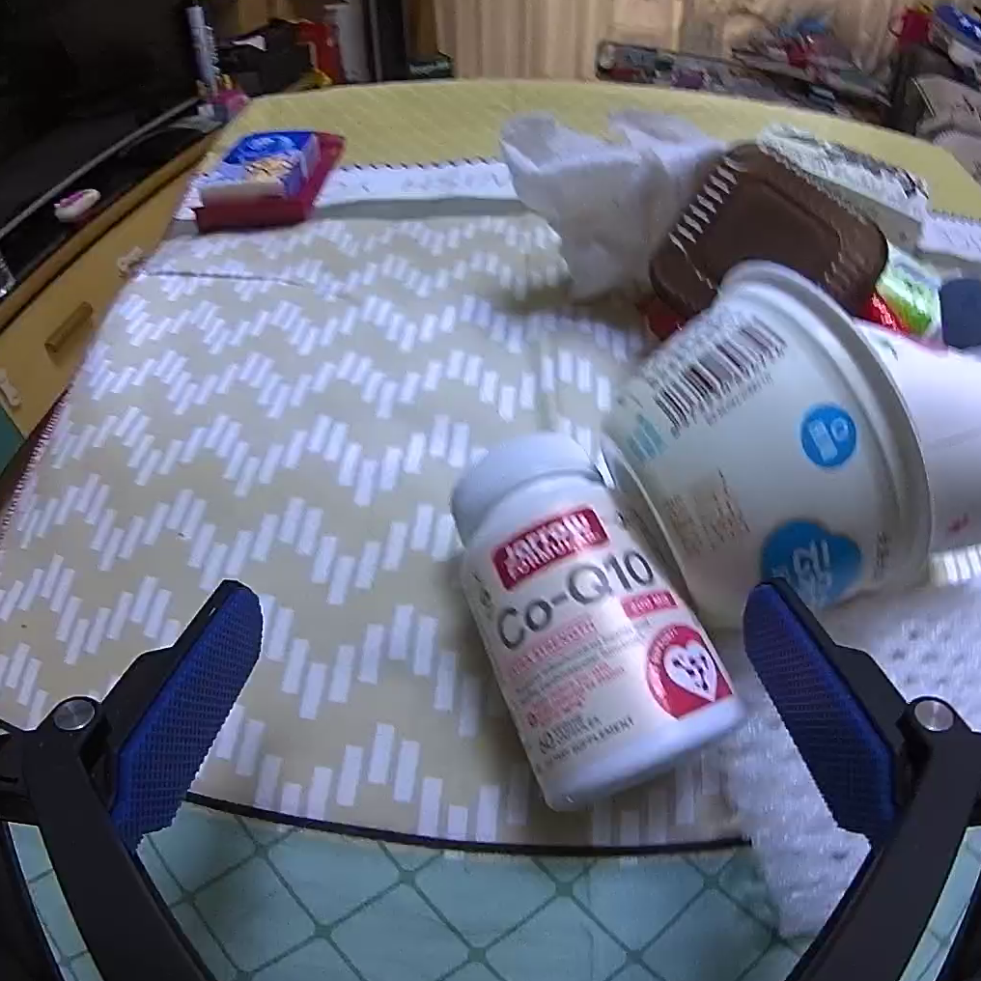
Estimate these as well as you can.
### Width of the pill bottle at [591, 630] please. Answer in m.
roughly 0.042 metres

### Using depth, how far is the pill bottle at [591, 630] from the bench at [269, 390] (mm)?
roughly 159 millimetres

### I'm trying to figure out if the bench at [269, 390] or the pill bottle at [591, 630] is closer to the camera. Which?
the pill bottle

